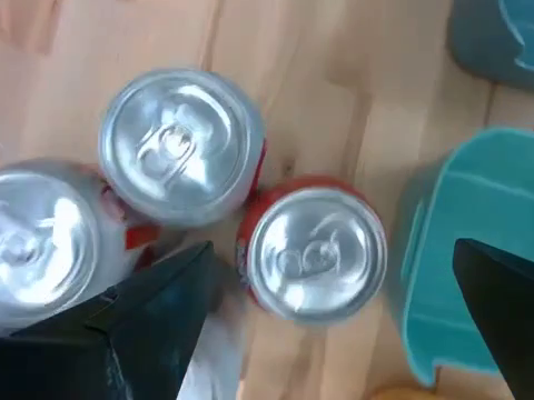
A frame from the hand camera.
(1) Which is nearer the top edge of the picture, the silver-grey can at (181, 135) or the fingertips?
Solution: the silver-grey can at (181, 135)
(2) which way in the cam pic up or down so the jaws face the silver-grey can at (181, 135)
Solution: up
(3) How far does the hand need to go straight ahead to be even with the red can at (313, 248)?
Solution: 1.1 inches
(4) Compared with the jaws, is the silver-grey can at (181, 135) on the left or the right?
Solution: left
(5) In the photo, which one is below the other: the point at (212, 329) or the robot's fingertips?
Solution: the point at (212, 329)
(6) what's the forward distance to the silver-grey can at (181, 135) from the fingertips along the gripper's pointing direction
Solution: 1.4 inches
